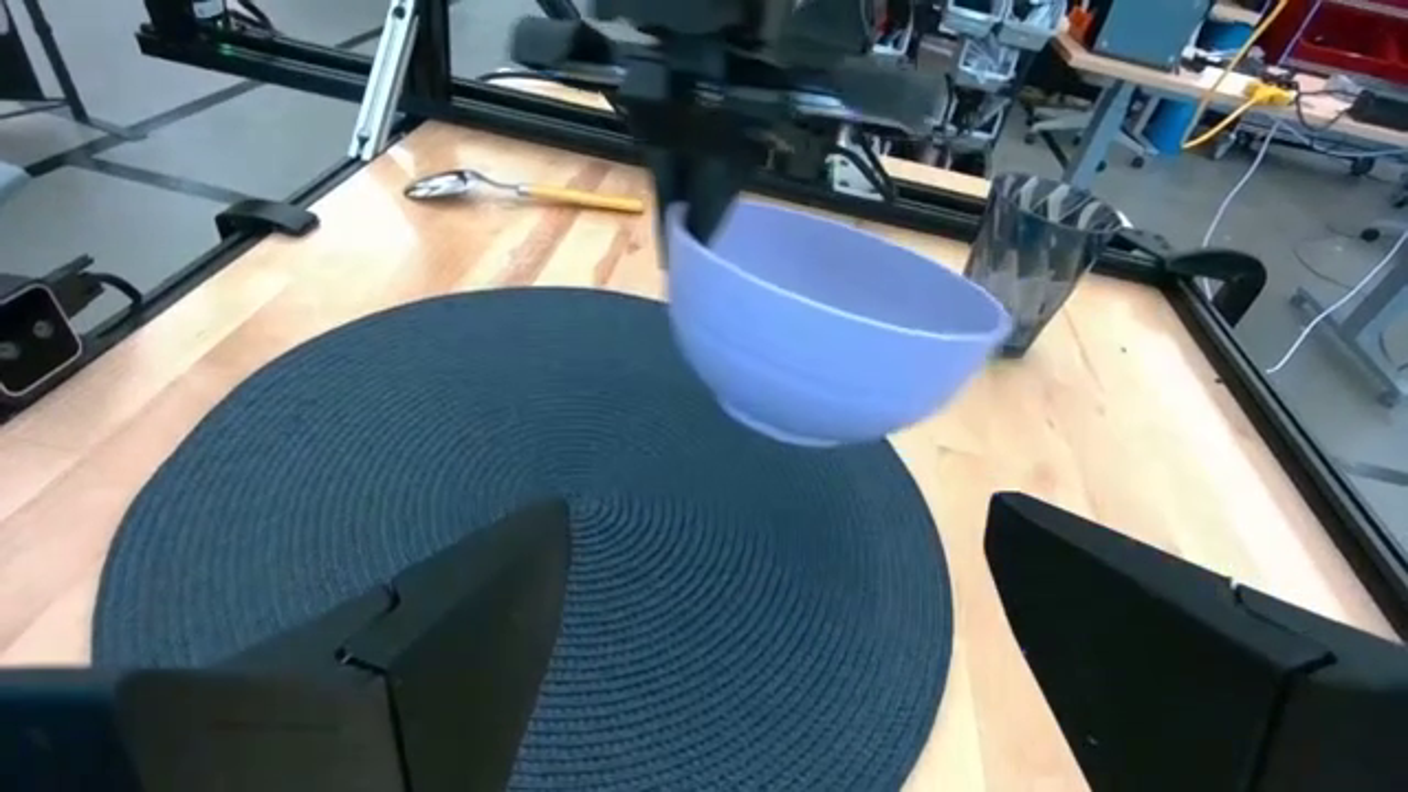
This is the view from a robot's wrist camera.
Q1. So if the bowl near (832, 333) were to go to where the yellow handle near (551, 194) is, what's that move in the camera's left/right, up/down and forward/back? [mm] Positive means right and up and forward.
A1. (-176, 147, 328)

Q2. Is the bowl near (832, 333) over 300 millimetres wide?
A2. Nope.

